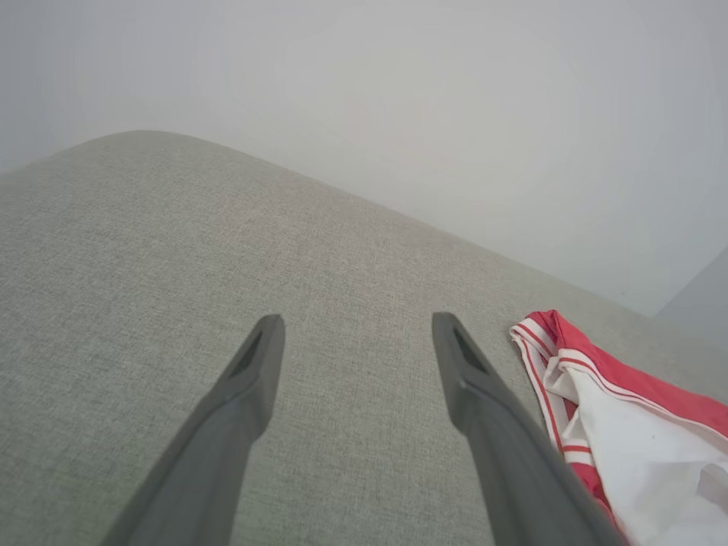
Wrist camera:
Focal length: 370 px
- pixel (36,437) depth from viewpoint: 16.0 cm
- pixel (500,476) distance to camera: 6.5 cm
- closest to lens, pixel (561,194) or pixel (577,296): Pixel (577,296)
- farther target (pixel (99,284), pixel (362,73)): Pixel (362,73)
